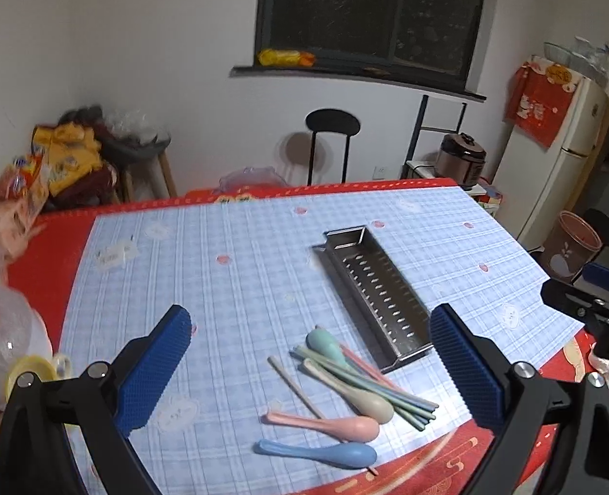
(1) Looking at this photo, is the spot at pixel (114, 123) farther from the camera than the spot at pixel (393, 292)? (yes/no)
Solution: Yes
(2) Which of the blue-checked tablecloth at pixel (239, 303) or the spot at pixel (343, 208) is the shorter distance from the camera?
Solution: The blue-checked tablecloth at pixel (239, 303)
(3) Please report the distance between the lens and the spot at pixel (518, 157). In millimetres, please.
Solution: 1597 mm
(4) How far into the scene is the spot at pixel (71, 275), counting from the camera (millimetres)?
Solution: 454 mm
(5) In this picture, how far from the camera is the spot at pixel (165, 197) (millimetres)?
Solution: 1373 mm
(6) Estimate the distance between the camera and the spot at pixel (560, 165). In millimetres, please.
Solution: 1282 mm
